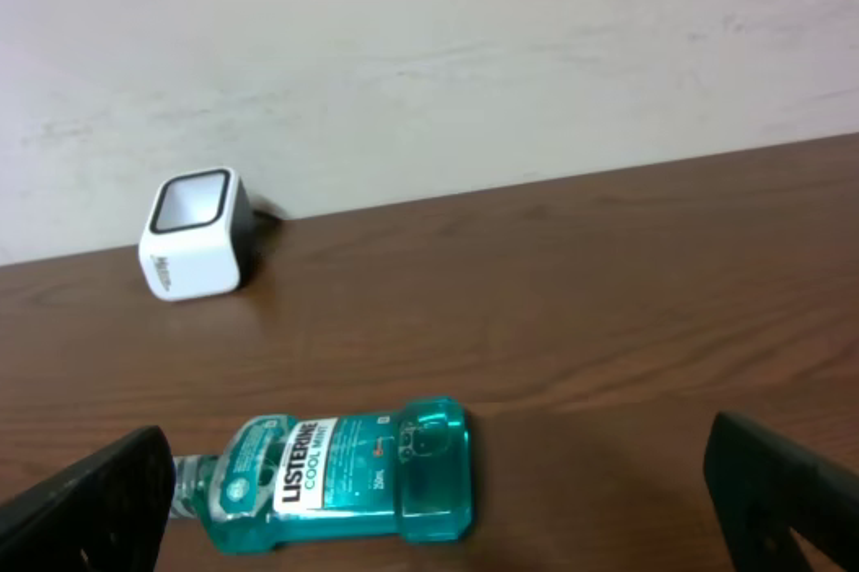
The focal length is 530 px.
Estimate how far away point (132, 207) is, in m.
0.611
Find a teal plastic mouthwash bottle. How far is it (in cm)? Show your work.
Location: (357, 475)
Edge pixels: (316, 420), (323, 539)
Span in the image = sqrt((323 - 316)^2 + (539 - 420)^2) = 119 px
Actual span: about 5.9 cm
Depth = focal length * actual span / span in the image = 530 * 5.9 / 119 = 26.3 cm
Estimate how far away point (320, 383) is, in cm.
37.0
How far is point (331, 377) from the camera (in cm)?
37.3
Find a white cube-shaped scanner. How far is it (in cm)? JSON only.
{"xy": [198, 235], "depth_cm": 47.0}
